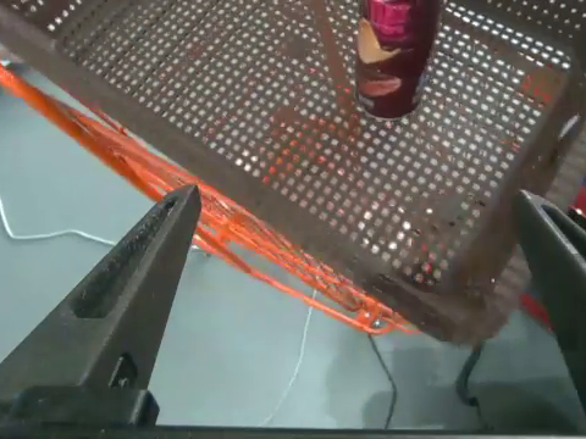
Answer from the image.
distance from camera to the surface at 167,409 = 1.075 m
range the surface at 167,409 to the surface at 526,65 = 1.112 m
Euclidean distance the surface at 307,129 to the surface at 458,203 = 0.155 m
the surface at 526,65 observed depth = 0.372 m
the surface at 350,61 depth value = 0.400 m
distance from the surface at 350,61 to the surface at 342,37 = 0.032 m
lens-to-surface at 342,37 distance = 0.410 m
